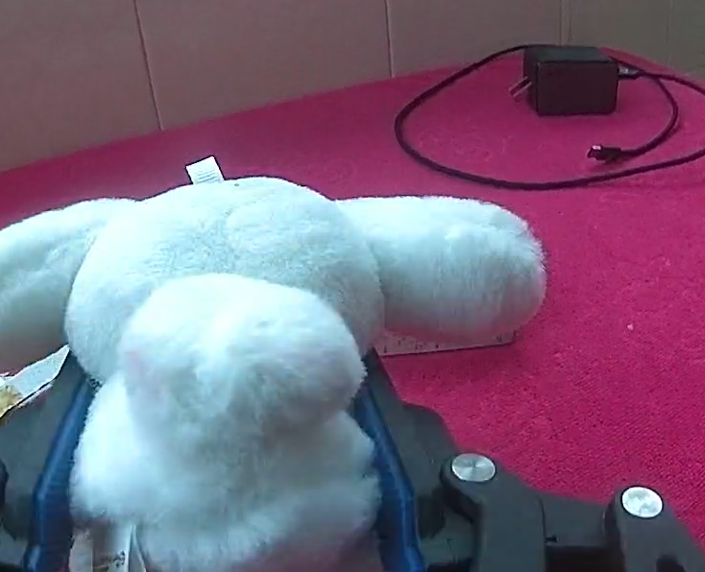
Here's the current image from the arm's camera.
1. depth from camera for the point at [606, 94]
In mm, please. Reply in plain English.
Approximately 387 mm.
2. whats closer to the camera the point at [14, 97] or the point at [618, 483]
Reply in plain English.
I'd say the point at [618, 483].
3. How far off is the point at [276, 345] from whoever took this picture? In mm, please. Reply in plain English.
I'd say 73 mm.
